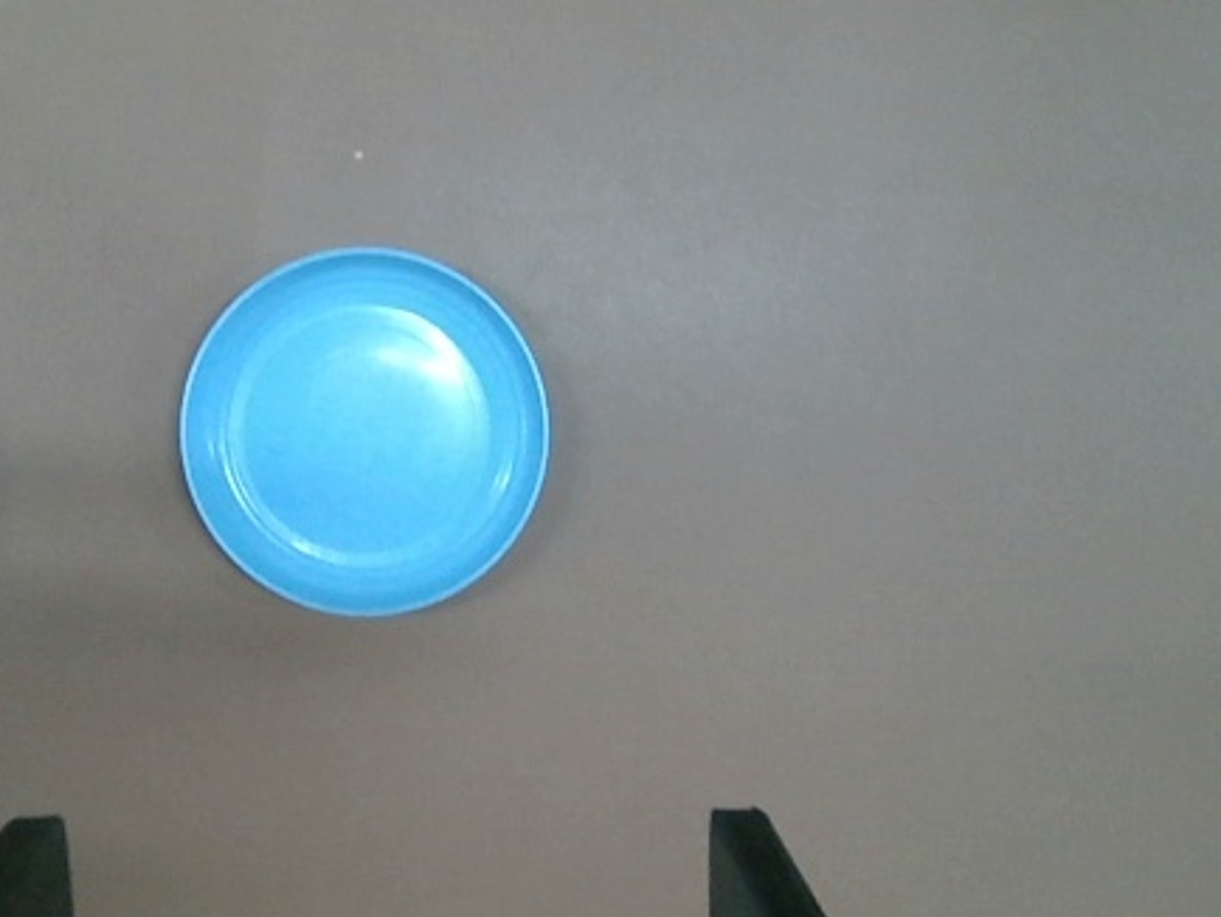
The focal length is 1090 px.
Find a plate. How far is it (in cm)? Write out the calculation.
Location: (364, 409)
Edge pixels: (181, 431), (547, 431)
Apparent size = 547 − 181 = 366 px
Physical size ≈ 19.7 cm
Distance = focal length × physical size ÷ apparent size = 1090 × 19.7 ÷ 366 = 58.7 cm
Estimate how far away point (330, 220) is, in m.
0.601
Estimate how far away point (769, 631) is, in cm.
62.3
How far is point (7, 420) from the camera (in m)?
0.603
